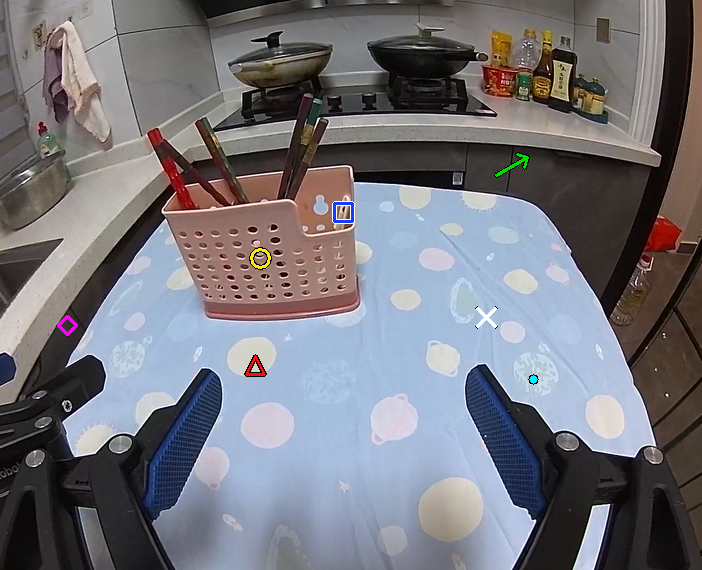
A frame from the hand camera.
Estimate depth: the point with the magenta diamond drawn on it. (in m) 0.382 metres.
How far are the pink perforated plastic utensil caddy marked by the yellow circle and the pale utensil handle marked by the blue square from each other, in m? 0.098 metres.
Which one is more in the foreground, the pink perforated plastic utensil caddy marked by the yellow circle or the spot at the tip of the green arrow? The pink perforated plastic utensil caddy marked by the yellow circle.
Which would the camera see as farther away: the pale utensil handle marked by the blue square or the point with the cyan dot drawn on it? The pale utensil handle marked by the blue square.
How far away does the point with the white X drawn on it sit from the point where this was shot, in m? 0.357 metres.
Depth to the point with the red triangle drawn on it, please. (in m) 0.328 metres.
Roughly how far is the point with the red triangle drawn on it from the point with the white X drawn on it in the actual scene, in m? 0.252 metres.
